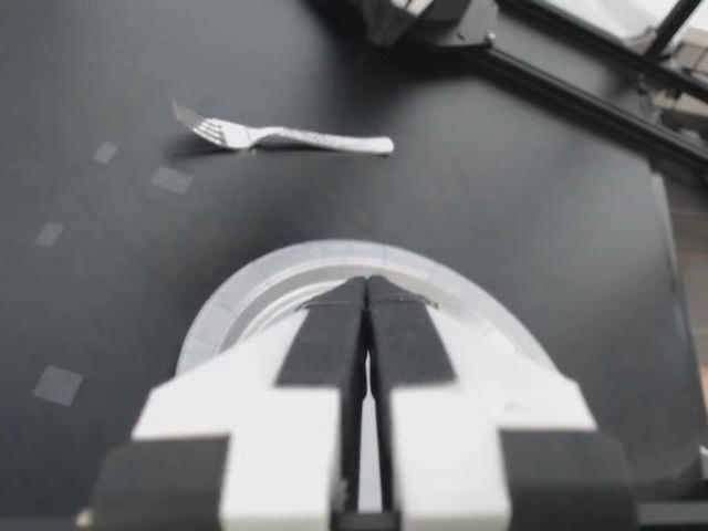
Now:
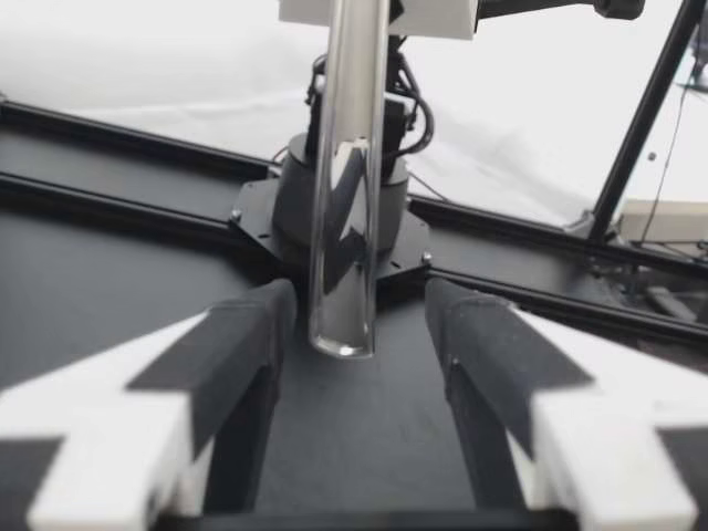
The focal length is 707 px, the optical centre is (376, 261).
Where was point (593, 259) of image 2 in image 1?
[642, 76]
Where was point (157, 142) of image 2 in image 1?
out of view
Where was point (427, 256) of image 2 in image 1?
[491, 35]
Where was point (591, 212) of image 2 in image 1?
[654, 30]
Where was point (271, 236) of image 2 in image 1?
out of view
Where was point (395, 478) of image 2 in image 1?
[429, 214]
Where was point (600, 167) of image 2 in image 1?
out of view
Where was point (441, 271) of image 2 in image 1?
[500, 53]
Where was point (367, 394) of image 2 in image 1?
[416, 144]
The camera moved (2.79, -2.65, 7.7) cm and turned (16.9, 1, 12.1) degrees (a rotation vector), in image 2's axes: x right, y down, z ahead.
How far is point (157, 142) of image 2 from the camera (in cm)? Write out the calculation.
Same point in image 1: out of view, so can't triangulate
Depth ≈ 83.0 cm
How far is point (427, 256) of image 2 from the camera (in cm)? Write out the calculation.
Same point in image 1: (491, 35)
Lens distortion: small
With the camera's turn undone = (491, 35) rotated by (-16.9, -1, -12.1) degrees = (447, 233)
Disparity in y = 233 - 256 = -23 px
Pixels from centre = 233 - 261 = -28 px
Depth = (focal length * move down - pixels from centre * move ahead) / disparity = (707 * (-2.65) - (-28) * 7.7) / (-23) = (-1873.55 - (-215.6)) / (-23) = -1657.95 / (-23) = 72.1 cm
